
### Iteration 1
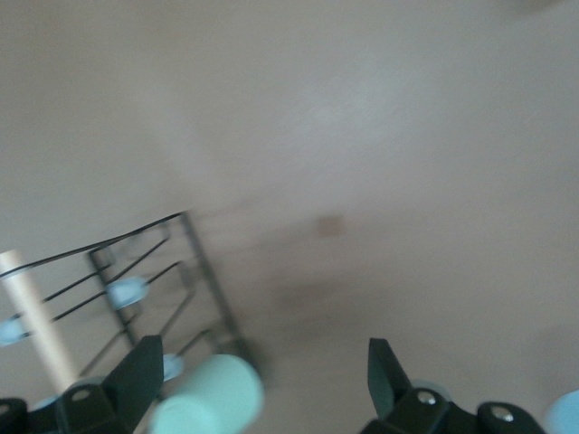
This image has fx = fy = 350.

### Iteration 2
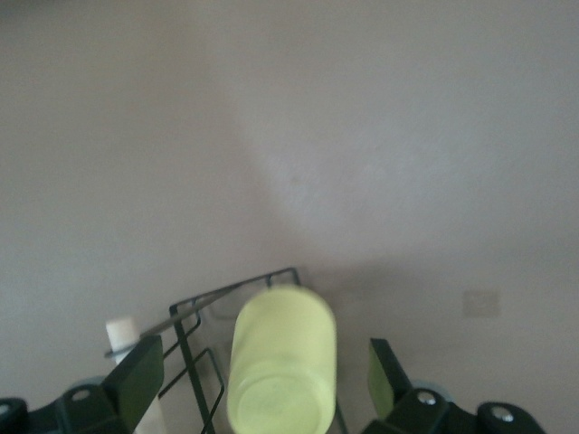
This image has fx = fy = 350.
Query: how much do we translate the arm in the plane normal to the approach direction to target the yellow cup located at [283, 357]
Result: right: 0.7 cm and down: 0.6 cm
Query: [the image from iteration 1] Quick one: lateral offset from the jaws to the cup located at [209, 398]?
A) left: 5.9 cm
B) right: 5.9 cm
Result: A
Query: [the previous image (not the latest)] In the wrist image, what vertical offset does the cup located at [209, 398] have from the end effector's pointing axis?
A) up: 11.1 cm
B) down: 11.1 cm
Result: B
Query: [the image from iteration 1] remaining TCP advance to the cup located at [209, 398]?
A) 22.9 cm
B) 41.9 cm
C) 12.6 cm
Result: C
